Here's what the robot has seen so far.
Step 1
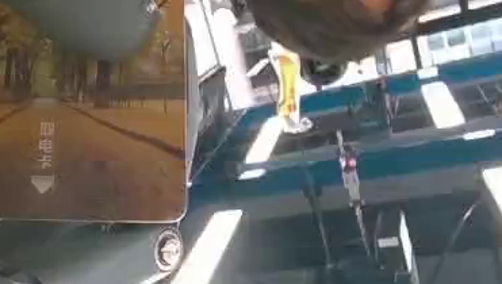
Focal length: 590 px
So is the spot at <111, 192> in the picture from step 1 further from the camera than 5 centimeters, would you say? Yes.
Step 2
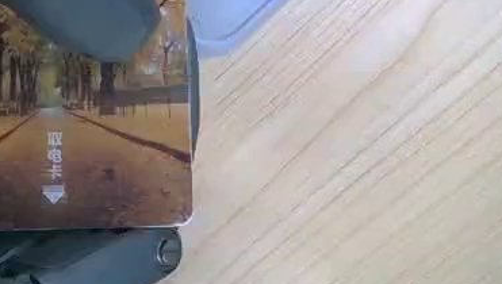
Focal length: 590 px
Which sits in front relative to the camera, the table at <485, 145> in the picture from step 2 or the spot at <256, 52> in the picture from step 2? The spot at <256, 52> in the picture from step 2.
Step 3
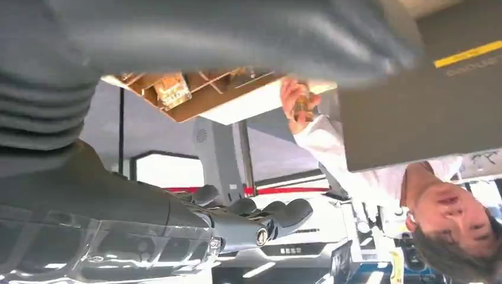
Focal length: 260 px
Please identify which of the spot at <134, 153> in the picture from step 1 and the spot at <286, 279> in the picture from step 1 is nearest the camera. The spot at <134, 153> in the picture from step 1.
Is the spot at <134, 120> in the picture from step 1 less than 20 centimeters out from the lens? Yes.
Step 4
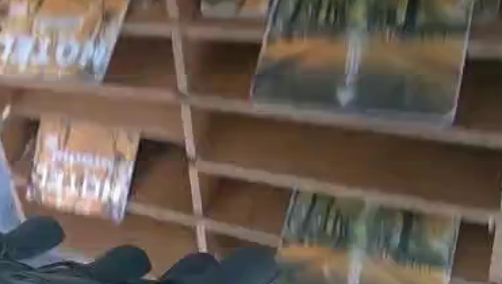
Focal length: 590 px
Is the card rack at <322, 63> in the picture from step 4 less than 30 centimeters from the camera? Yes.
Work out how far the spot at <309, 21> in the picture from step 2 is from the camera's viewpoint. 19 centimeters.
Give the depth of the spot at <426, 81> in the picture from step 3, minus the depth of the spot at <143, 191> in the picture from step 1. 26 centimeters.
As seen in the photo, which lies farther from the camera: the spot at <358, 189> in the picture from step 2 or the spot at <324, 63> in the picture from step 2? The spot at <358, 189> in the picture from step 2.
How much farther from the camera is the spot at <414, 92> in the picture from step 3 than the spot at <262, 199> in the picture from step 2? 14 centimeters.
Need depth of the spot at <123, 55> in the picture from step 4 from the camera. 21 centimeters.
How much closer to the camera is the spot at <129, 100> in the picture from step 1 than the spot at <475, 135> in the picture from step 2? 12 centimeters.
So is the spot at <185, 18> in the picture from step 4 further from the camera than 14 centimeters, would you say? Yes.
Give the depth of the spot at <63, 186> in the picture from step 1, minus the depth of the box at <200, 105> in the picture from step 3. -23 centimeters.
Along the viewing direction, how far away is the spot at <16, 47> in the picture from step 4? 20 centimeters.
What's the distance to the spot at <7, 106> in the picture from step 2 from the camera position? 11 centimeters.
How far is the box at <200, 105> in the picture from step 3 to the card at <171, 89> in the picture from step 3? 4 centimeters.
